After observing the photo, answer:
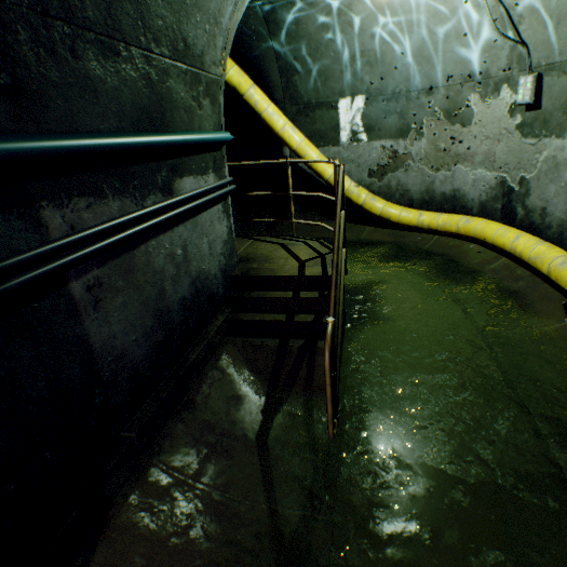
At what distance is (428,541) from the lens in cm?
234

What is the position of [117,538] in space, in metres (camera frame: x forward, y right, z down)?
(2.16, -0.97, 1.49)

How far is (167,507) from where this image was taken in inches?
94.2

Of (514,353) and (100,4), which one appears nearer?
(100,4)

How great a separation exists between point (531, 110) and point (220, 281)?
5.28m

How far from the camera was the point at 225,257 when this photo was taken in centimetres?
423

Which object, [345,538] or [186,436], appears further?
[186,436]

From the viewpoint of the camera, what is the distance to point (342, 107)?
7.57 m

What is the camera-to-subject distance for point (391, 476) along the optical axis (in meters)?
2.78

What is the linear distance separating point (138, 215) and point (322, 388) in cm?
227

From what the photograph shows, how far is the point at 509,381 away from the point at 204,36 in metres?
4.51

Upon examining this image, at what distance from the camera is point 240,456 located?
2850 millimetres

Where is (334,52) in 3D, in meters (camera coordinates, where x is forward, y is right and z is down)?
(6.78, 1.04, -4.72)

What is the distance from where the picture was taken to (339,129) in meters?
7.83

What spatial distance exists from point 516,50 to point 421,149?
2.39 meters

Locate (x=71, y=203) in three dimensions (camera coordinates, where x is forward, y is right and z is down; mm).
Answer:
(2043, -1223, -470)

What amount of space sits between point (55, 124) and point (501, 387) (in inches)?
170

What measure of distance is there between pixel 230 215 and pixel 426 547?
3673mm

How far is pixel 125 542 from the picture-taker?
7.07ft

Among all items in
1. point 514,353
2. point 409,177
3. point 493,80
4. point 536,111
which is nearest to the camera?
point 514,353

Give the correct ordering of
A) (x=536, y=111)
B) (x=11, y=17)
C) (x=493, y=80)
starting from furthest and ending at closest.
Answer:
(x=493, y=80)
(x=536, y=111)
(x=11, y=17)

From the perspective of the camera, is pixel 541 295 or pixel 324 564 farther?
pixel 541 295

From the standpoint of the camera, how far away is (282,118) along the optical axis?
7103 mm
